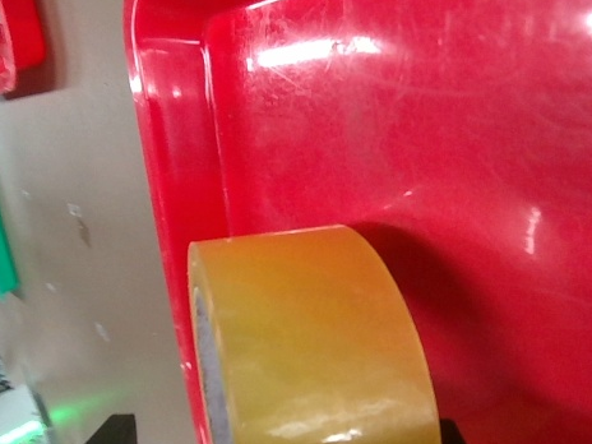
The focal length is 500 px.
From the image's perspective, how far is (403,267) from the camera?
0.166 meters

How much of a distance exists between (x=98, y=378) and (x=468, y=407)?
20.89 inches

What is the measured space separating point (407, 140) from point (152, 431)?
0.418m

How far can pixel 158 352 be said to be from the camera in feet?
1.284

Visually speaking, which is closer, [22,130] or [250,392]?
[250,392]

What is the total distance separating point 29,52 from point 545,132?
0.425m

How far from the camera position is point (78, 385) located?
697mm

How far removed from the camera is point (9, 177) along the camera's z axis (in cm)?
72.3

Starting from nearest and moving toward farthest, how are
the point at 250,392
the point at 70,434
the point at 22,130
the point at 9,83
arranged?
the point at 250,392 → the point at 9,83 → the point at 22,130 → the point at 70,434

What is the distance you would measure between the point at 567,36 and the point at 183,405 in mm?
356

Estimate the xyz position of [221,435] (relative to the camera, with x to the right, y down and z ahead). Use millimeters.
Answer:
(-26, 75, 169)

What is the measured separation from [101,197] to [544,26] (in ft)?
1.207

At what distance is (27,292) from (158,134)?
2.459ft

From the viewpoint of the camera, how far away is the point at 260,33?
0.199 m

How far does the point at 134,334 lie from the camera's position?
17.01 inches

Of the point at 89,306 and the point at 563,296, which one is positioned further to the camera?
the point at 89,306

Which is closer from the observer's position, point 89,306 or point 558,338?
point 558,338

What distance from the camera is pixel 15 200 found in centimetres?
72.1

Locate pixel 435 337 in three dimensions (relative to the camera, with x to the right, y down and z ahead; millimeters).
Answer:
(47, 39, 161)

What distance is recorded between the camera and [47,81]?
0.454 metres

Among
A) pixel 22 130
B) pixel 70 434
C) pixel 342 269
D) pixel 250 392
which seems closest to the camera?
pixel 250 392

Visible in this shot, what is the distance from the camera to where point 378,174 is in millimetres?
166

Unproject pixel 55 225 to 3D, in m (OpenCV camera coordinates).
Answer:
(-0.270, 0.004, 0.567)
